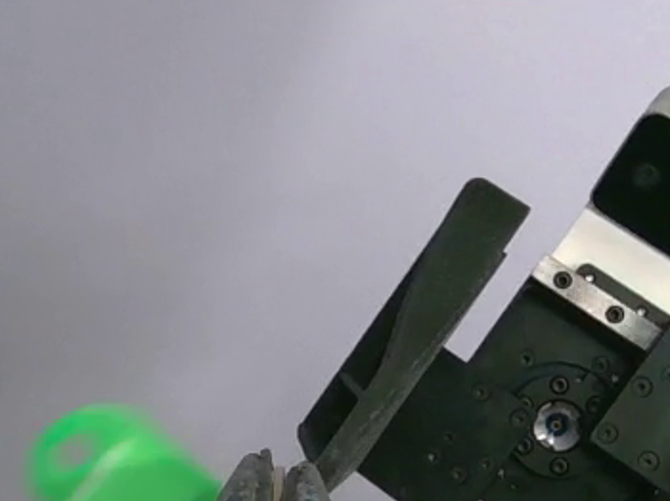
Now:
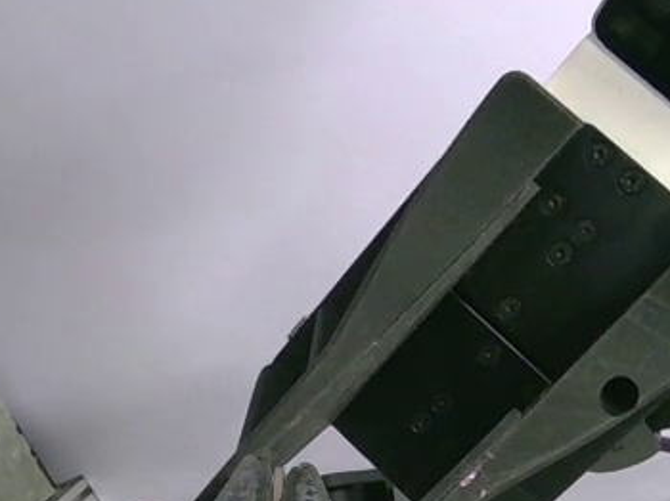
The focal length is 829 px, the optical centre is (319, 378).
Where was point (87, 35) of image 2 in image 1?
[53, 161]
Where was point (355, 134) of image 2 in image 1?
[313, 237]
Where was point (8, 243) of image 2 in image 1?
out of view
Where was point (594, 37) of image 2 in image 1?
moved
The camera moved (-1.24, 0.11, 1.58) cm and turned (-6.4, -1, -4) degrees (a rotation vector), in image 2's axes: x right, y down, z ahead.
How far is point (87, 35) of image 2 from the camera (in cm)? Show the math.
In image 1: (53, 161)
Lens distortion: small
Without the rotation = (53, 161) rotated by (6.4, 1, 4) degrees = (79, 42)
Disparity in x = 79 - 87 = -8 px, too small to triangulate
Estimated depth ~ 75.7 cm
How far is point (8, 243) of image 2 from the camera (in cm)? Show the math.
In image 1: out of view, so can't triangulate
Estimated depth ~ 84.5 cm
